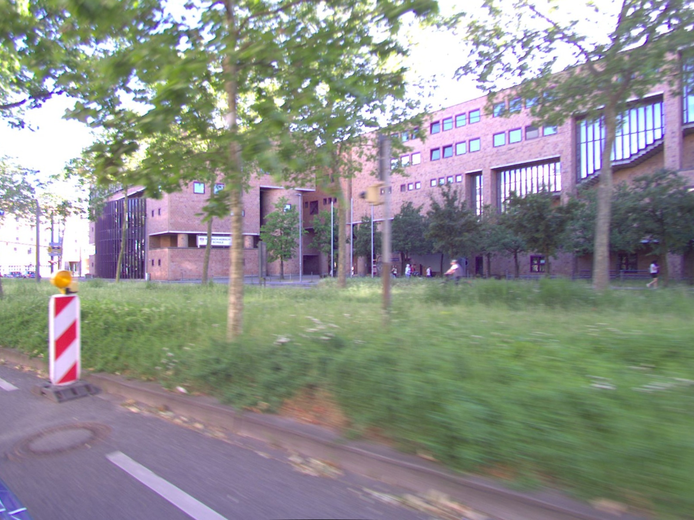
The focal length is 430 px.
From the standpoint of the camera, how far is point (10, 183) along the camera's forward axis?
4432 cm

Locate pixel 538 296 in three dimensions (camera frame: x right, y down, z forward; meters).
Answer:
(5.68, 1.06, 13.18)

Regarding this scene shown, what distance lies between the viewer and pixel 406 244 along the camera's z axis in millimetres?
42281

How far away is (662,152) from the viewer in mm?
41770

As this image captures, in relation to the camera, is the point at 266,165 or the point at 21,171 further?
the point at 21,171

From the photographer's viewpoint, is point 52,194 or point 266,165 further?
point 52,194

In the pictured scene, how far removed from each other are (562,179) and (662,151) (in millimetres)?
8473

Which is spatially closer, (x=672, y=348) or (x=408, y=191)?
(x=672, y=348)

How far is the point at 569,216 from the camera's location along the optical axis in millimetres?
24941

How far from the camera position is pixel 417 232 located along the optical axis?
42.0 meters

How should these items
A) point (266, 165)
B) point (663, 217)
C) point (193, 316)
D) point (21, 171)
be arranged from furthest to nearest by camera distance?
point (21, 171) → point (663, 217) → point (193, 316) → point (266, 165)

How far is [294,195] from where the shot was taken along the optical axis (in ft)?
206

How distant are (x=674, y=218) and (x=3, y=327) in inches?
1165

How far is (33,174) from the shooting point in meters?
47.6

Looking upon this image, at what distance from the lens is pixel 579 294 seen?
12.6 m

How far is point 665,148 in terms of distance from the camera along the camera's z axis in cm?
3864

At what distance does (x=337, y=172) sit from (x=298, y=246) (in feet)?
106

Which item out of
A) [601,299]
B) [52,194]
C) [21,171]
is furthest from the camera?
[21,171]

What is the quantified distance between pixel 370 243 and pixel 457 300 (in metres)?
33.6

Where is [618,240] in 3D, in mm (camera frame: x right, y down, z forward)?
(18710, -1330, 30927)

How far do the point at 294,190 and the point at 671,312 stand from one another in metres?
55.2

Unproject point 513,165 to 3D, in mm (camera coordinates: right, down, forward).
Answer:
(18137, -10030, 48247)

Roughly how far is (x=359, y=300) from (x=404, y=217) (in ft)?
123
